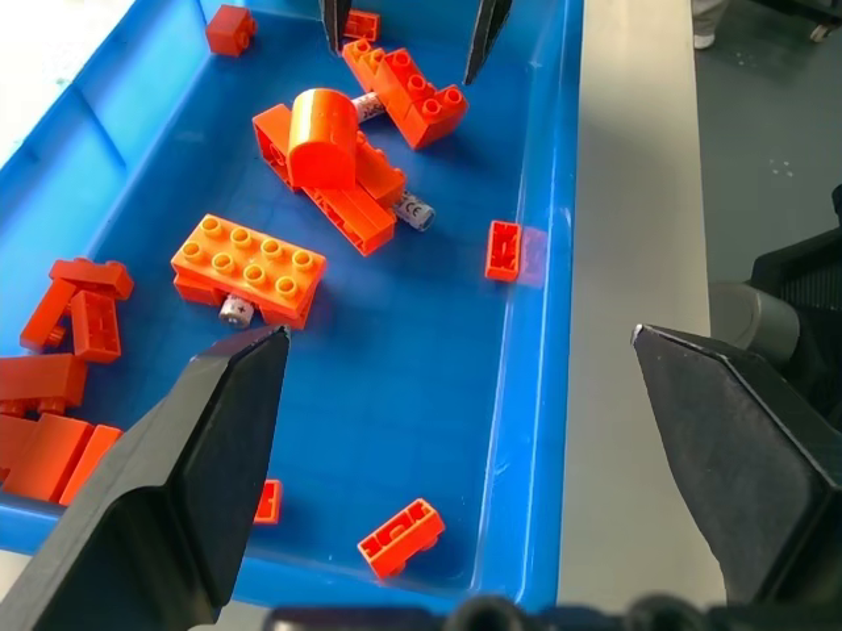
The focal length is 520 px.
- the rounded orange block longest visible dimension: 4.1 centimetres.
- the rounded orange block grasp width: 2.7 centimetres.
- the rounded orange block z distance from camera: 21.1 centimetres.
